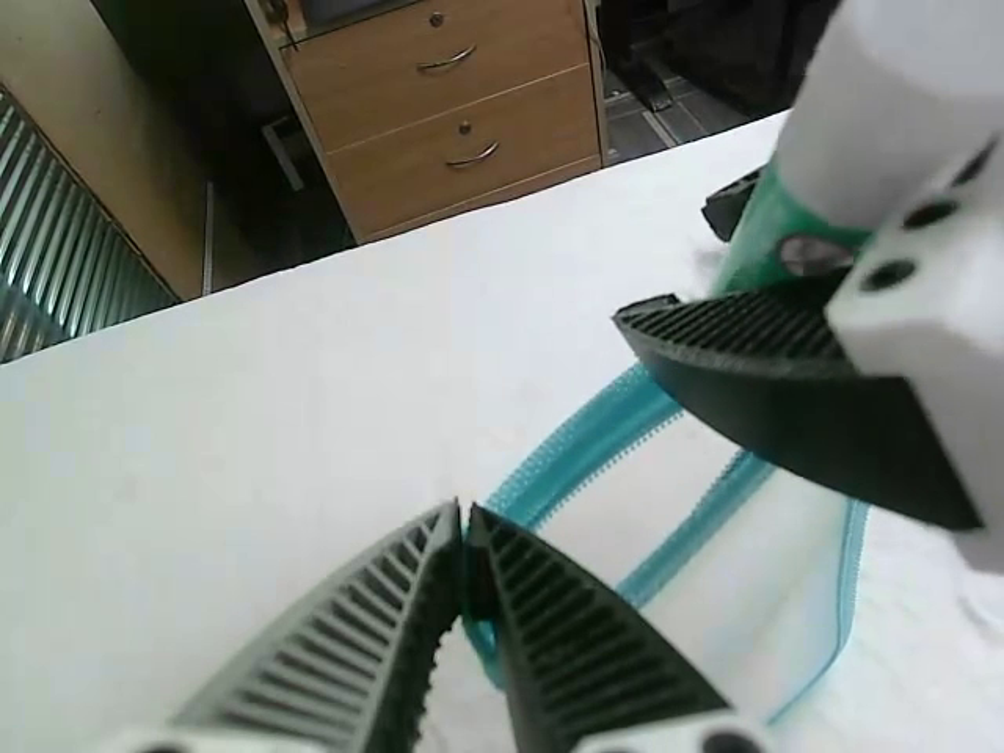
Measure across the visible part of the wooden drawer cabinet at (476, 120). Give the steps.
Actual size ≈ 68.4 cm
Opposite edges: (301, 120), (600, 120)
Size in the image = 600 - 301 = 299 px
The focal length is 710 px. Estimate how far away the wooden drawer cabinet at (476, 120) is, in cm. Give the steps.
Depth = focal length * actual size / size in the image = 710 * 68.4 / 299 = 162.4 cm
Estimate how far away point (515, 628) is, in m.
0.10
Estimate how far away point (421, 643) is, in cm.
10.4
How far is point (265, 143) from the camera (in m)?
2.53
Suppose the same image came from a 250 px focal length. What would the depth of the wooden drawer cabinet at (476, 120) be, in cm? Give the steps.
Depth = focal length * actual size / size in the image = 250 * 68.4 / 299 = 57.2 cm
